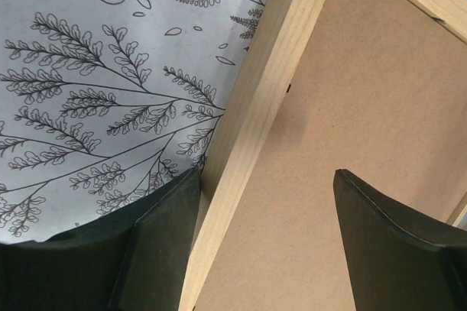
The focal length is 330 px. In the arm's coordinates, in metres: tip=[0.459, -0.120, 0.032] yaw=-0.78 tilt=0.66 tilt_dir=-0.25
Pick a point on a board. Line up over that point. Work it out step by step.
Board: pixel (390, 112)
Going straight down, the gripper lands at: (253, 158)
Offset right in the picture ≈ 0.097 m
Offset up in the picture ≈ -0.004 m
Picture right, in the arm's axes = (cos(yaw), sin(yaw)) = (cos(-0.78), sin(-0.78)) = (0.711, -0.703)
Picture up, in the arm's axes = (-sin(yaw), cos(yaw)) = (0.703, 0.711)
Move = offset right * picture right + offset up * picture up = 0.097 * (0.711, -0.703) + (-0.004) * (0.703, 0.711) = (0.066, -0.071) m
Goal = tip + move = (0.459, -0.120) + (0.066, -0.071) = (0.525, -0.191) m
Length of the move = sqrt(0.066^2 + (-0.071)^2) = 0.097 m
Lined up to begin with (within 0.02 m)? 0.097 >= 0.02, so no
